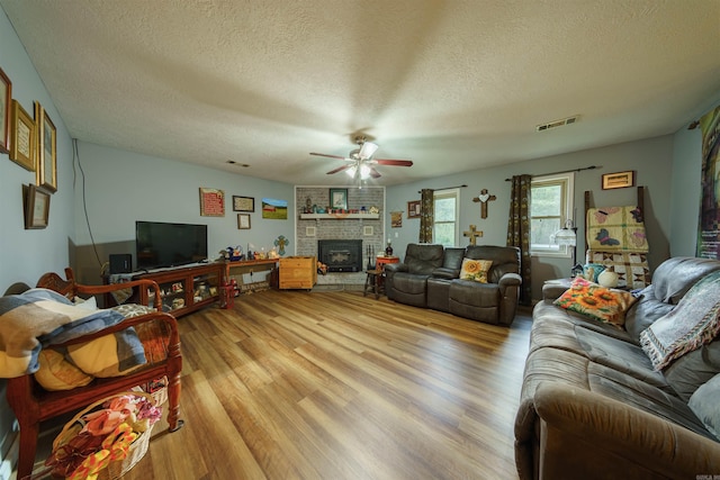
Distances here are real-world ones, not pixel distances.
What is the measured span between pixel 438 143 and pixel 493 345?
2411mm

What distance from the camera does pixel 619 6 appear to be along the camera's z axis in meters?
1.14

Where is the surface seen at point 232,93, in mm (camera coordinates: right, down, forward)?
(-1052, -1205, 1843)

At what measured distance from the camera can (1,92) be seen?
116 cm

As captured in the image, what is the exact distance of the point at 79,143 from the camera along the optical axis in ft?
9.04

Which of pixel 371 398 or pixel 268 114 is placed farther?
pixel 268 114

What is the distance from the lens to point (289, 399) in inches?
62.3

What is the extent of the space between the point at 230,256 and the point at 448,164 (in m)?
4.11

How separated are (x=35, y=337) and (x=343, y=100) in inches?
87.2

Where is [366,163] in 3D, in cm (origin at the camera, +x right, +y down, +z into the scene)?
(8, -97, 284)

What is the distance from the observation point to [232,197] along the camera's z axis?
422 cm

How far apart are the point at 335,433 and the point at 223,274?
3.07m

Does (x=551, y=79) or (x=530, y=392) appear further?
(x=551, y=79)

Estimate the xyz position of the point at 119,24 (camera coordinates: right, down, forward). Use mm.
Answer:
(-1324, -1191, 1233)

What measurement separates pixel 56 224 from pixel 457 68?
373 cm

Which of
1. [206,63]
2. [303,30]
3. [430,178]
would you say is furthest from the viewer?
[430,178]

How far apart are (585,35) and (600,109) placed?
1213 mm

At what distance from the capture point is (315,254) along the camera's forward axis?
526 cm

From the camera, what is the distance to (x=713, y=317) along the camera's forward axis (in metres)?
1.07

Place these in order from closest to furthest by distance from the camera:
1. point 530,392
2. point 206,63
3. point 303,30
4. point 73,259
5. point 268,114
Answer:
point 530,392
point 303,30
point 206,63
point 268,114
point 73,259

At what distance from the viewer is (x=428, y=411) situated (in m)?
1.46

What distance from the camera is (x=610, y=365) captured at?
48.6 inches

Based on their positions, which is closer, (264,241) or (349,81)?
(349,81)
